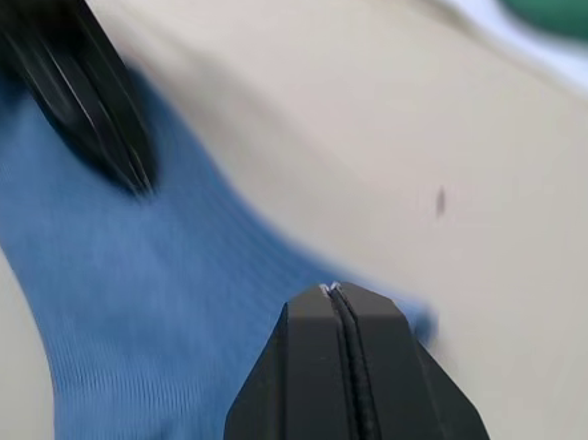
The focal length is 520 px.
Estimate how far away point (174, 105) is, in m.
0.224
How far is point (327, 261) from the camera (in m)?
0.169
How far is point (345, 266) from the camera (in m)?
0.167
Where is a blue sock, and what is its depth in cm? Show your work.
Pixel: (157, 294)
Endpoints: (42, 337), (309, 257)
Size in the image = √((309 − 42)² + (337 − 257)²) = 279 px
Actual size ≈ 8.3 cm
Distance from the camera = focal length × actual size / size in the image = 520 × 8.3 / 279 = 15.5 cm
